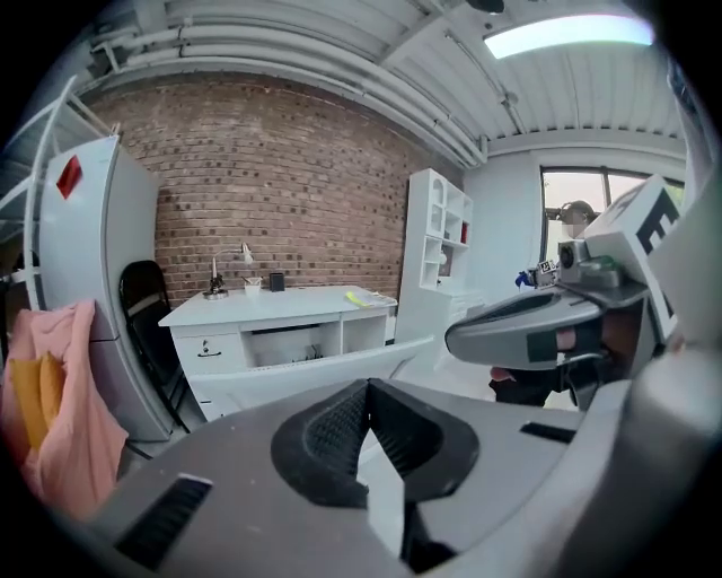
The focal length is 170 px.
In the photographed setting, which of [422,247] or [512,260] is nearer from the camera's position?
[422,247]

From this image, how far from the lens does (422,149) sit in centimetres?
164.1

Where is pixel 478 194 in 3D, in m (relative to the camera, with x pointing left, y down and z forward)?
(-1.695, -1.426, 2.024)

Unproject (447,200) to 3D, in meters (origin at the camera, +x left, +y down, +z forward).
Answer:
(-0.963, -1.052, 1.710)

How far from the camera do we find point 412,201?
1586 mm

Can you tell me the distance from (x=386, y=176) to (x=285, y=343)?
1769mm

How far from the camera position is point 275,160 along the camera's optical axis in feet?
3.206

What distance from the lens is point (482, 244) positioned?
2.086m

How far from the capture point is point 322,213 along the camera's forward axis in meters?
1.266

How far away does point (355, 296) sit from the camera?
0.991 m

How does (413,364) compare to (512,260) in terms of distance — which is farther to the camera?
(512,260)

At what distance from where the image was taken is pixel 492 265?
1991 millimetres

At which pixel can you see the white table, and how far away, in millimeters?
[281, 312], 768 millimeters

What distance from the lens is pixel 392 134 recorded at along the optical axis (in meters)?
1.395

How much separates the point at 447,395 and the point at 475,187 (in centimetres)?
301.6

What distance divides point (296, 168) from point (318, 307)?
106.7 centimetres

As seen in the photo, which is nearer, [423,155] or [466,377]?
[466,377]

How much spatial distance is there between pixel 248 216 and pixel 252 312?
0.729m
